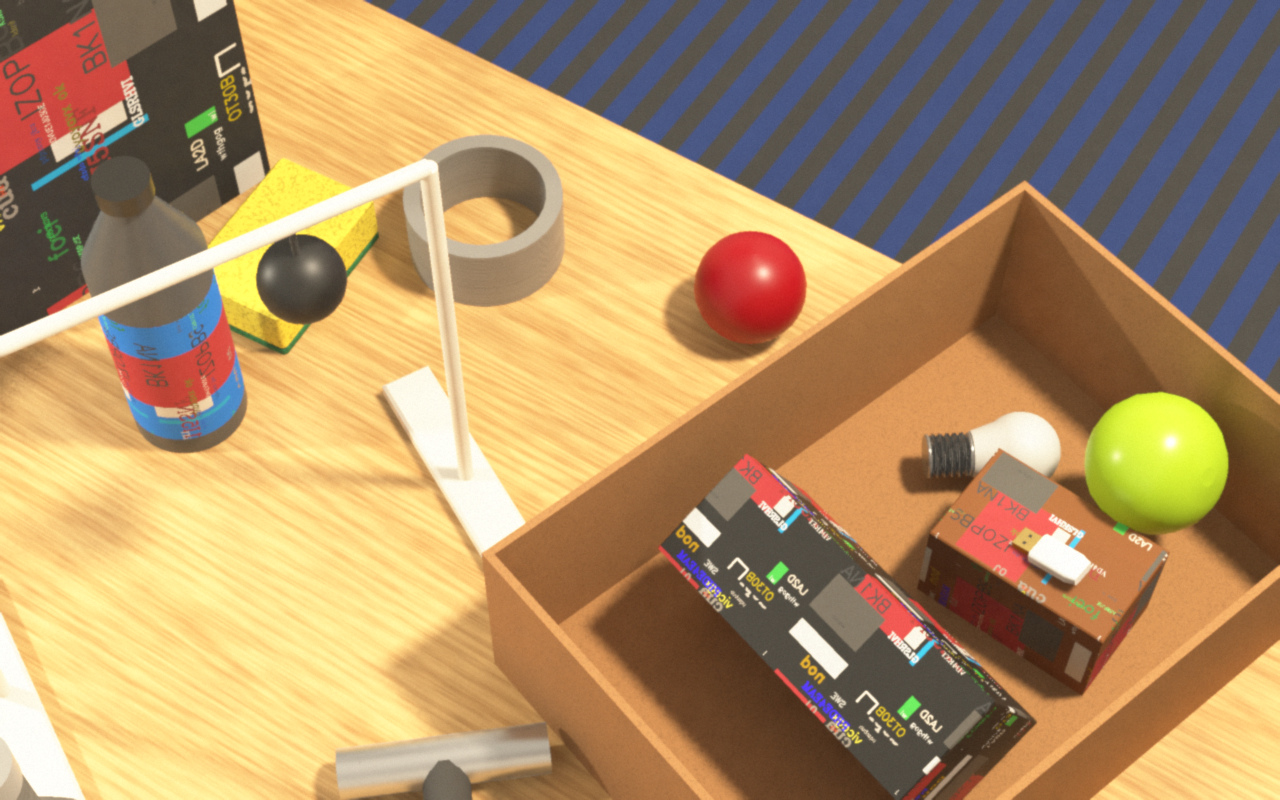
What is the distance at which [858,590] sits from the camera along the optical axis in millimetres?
1059

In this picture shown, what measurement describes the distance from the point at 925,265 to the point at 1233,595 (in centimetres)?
25.0

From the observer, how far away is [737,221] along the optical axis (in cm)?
133.7

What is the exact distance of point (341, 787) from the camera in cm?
110.1

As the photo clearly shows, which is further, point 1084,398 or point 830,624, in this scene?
point 1084,398

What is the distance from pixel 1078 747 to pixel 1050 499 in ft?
0.57

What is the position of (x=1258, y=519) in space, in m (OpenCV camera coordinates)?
(0.343, 0.066, 1.188)

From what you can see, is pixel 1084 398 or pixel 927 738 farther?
pixel 1084 398

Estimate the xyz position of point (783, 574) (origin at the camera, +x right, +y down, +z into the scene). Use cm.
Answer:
(7.2, 8.8, 107.5)

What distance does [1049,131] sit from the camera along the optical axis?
2373 millimetres

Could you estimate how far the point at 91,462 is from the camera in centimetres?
123.6

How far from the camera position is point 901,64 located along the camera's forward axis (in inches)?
95.61

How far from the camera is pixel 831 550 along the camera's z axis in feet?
3.51

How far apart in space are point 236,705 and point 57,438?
210mm

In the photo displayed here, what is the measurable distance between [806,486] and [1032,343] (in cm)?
17.0

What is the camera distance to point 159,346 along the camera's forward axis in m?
1.15

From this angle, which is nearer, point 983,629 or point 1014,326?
point 983,629
